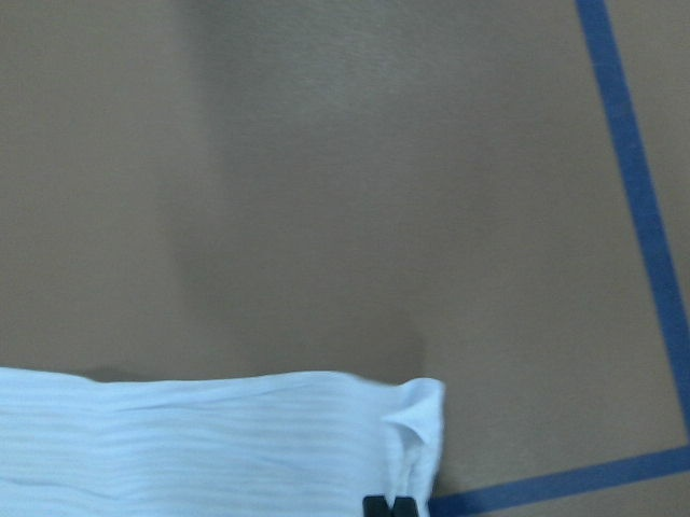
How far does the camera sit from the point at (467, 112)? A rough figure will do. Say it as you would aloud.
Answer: seven inches
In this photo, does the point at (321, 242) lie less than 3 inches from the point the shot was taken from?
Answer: no
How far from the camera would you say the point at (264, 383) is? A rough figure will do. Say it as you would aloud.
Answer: eight inches
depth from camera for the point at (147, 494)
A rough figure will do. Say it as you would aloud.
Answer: eight inches
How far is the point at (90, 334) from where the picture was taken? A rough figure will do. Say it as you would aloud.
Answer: eight inches
